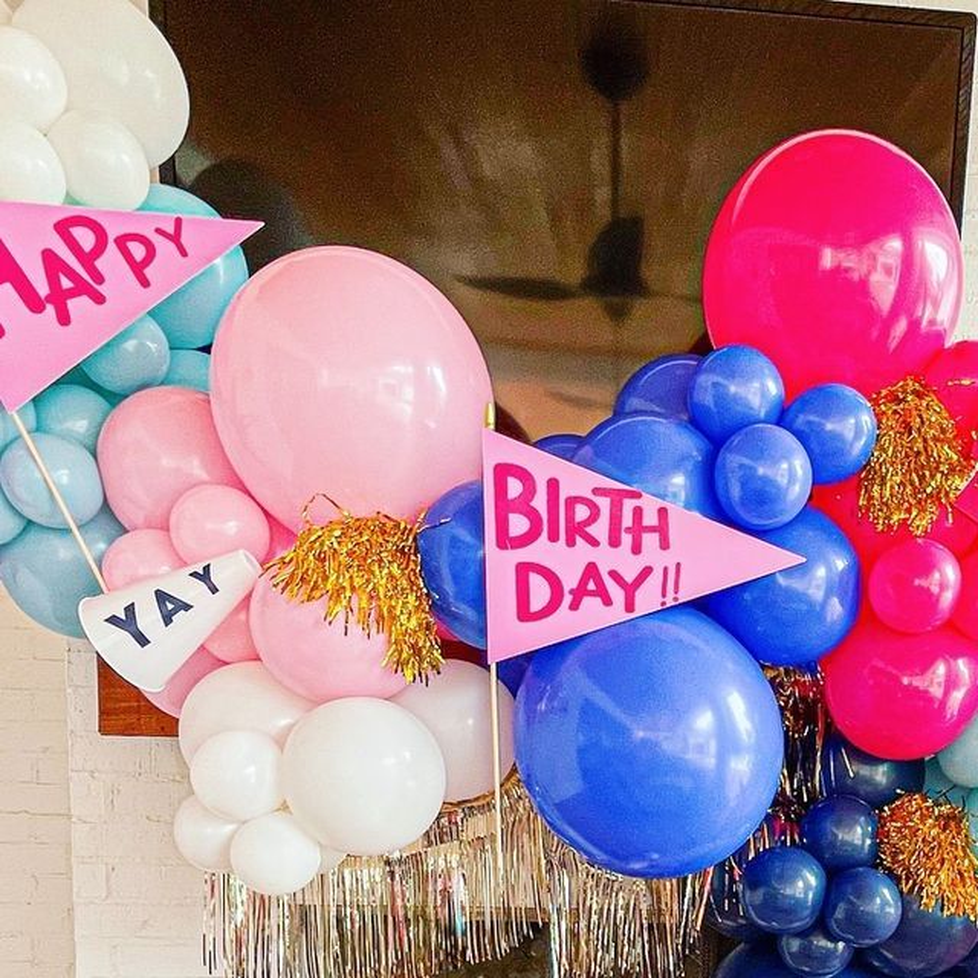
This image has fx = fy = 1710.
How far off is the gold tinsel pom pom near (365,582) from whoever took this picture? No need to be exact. ~233 centimeters
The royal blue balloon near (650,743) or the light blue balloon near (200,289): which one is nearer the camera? the royal blue balloon
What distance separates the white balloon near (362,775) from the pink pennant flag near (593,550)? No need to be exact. ~44 centimeters
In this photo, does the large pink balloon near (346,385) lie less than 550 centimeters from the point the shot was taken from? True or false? true
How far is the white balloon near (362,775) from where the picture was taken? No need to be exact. ~233 centimeters
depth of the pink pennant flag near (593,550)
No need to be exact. ~237 centimeters
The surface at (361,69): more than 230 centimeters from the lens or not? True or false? true
